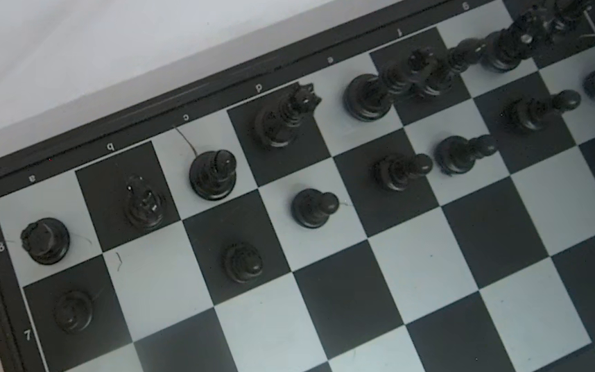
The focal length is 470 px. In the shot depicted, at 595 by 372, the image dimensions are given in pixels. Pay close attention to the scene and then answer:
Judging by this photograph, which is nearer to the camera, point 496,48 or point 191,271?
point 191,271

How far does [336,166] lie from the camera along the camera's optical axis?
8.65 inches

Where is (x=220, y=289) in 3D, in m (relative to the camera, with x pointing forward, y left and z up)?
(0.195, 0.033, -0.040)

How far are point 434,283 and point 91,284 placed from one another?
14.5 cm

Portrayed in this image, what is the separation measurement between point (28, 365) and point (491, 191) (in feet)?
0.686

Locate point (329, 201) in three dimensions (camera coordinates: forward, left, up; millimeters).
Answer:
(192, -10, -5)

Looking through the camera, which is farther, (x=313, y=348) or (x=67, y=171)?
(x=313, y=348)

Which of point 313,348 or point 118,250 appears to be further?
point 313,348

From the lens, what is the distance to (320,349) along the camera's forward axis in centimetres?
20.6

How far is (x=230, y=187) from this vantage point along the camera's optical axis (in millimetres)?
194

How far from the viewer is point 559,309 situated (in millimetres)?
243

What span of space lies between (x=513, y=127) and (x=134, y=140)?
171 millimetres

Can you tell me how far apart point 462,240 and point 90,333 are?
0.533 feet

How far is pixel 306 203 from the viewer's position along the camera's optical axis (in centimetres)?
20.3

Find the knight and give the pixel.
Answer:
[142, 202]

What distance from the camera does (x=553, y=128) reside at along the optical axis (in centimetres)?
25.7

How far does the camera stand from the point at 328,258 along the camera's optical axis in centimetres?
21.2

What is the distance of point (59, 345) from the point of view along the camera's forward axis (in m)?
0.169
